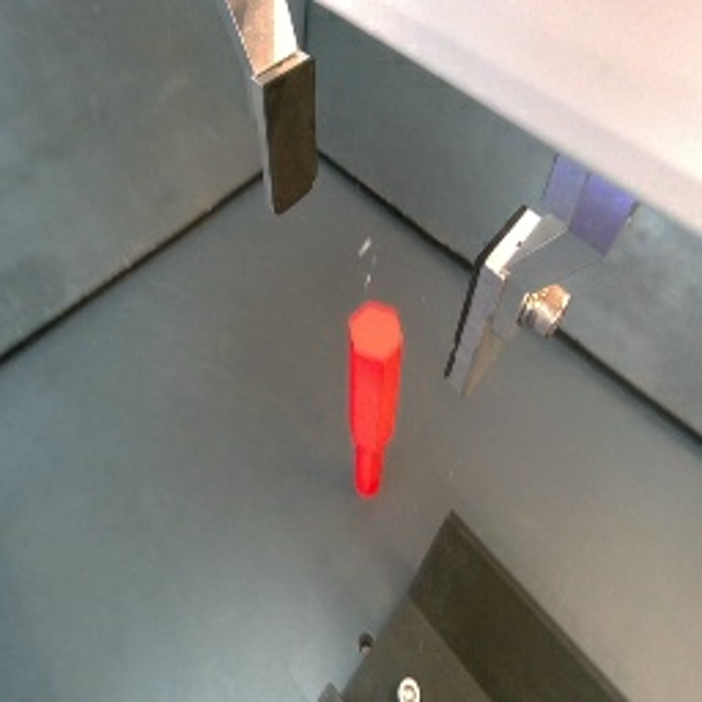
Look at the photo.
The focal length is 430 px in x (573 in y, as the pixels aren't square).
> If I'm looking through this camera, how far away is the surface at (75, 593)?
Options: 425 mm | 221 mm
221 mm
> Which is nearer to the camera, would you say: the surface at (75, 100) or the surface at (686, 267)?
Options: the surface at (686, 267) | the surface at (75, 100)
the surface at (686, 267)
> Who's farther from the camera here, the surface at (388, 250) or the surface at (374, 519)?
Options: the surface at (388, 250) | the surface at (374, 519)
the surface at (388, 250)
